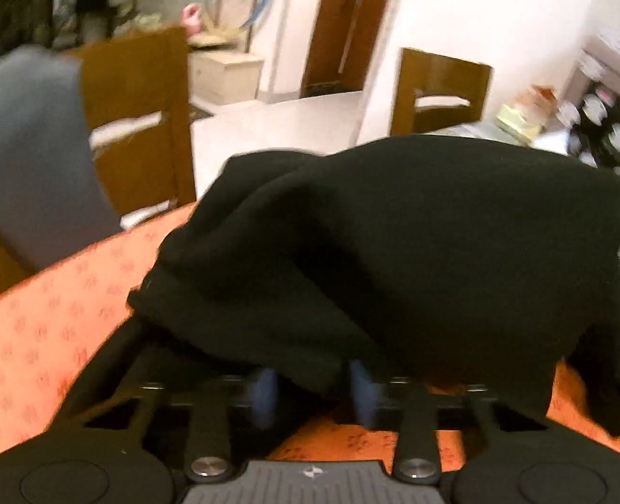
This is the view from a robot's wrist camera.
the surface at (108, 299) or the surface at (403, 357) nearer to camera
The surface at (403, 357)
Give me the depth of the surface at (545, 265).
11.3 cm
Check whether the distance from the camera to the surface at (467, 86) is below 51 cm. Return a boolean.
False
